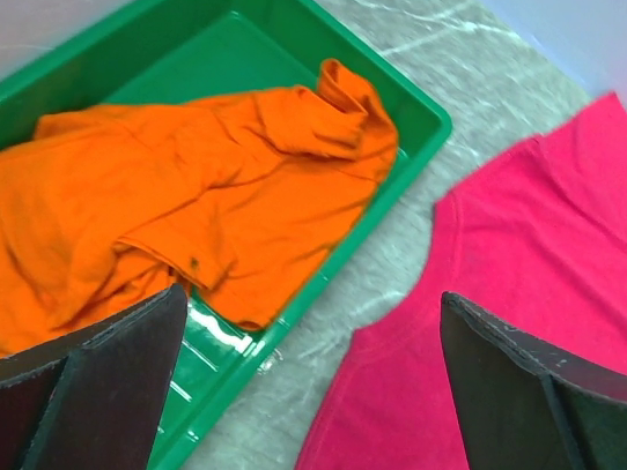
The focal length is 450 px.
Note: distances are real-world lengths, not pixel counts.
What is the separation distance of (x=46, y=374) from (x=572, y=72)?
60.4cm

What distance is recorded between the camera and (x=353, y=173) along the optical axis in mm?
389

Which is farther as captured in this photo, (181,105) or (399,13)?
(399,13)

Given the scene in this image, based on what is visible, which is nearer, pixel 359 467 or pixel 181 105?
pixel 359 467

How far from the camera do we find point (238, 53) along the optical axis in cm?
41.6

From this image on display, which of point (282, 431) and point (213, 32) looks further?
point (213, 32)

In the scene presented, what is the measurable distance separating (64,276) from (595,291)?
44.7 centimetres

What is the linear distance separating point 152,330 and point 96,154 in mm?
241

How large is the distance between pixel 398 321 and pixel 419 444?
95mm

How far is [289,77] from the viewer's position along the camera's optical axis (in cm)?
42.0

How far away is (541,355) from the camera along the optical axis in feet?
0.29

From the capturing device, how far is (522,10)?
513 millimetres

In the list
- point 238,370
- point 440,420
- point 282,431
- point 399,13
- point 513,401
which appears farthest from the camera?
point 399,13

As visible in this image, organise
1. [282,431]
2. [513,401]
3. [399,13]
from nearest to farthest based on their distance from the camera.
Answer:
[513,401], [282,431], [399,13]

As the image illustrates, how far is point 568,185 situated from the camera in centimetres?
45.6

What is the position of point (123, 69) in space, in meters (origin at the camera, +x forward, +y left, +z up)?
(0.364, 0.150, 0.130)

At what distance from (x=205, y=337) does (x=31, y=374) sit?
25.7cm

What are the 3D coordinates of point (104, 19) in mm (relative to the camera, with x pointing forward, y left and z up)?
(332, 150, 156)

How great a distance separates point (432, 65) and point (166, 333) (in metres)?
0.44

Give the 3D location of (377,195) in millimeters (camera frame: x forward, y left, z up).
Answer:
(392, -56, 34)

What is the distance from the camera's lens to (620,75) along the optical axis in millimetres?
492

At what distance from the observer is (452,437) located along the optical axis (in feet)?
1.14

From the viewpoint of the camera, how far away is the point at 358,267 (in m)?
0.38
